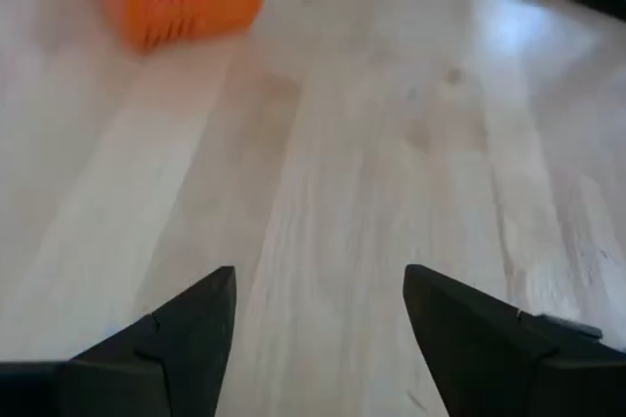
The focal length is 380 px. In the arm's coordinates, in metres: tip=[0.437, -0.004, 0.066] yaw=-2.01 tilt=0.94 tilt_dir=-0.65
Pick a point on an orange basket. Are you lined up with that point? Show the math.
Orange basket: at (154, 22)
Going straight down, the gripper lands at: (267, 334)
Error right in the picture ≈ -0.076 m
Error up in the picture ≈ 0.166 m
Picture right, in the arm's axes = (cos(yaw), sin(yaw)) = (cos(-2.01), sin(-2.01)) = (-0.425, -0.905)
Picture up, in the arm's axes = (-sin(yaw), cos(yaw)) = (0.905, -0.425)
Move = error right × picture right + error up × picture up = -0.076 × (-0.425, -0.905) + 0.166 × (0.905, -0.425) = (0.183, -0.002) m
Goal = tip + move = (0.437, -0.004) + (0.183, -0.002) = (0.620, -0.006) m
Length of the move = √(0.183² + (-0.002)²) = 0.183 m
Lined up (within 0.02 m)? 0.183 ≥ 0.02, so no
